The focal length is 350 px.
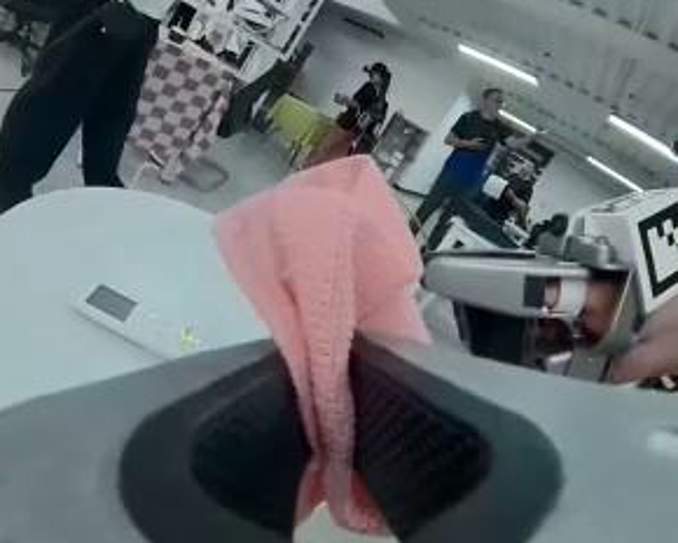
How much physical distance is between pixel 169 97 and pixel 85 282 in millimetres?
1628

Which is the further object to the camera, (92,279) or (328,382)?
(92,279)

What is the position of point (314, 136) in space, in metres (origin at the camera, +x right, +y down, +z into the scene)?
(-0.281, -1.516, 3.807)

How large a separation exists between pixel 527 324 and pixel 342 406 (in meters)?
0.18

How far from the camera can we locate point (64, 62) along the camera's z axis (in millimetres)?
671

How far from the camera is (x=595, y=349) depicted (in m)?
0.20

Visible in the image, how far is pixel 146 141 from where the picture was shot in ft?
5.45

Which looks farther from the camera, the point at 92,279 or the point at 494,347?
the point at 92,279

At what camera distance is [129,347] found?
1.080 feet

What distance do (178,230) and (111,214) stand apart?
105 millimetres

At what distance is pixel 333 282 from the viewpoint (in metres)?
0.10

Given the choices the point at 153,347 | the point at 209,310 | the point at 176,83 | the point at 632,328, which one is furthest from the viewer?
the point at 176,83

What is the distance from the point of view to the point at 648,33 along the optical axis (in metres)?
2.08

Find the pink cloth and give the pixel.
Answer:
(326, 277)

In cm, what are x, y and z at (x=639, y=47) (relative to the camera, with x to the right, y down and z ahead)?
(286.3, -183.2, 225.1)

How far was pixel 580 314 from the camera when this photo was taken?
20.8 centimetres

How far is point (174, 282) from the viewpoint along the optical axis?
43.7 centimetres

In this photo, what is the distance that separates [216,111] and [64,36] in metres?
1.18
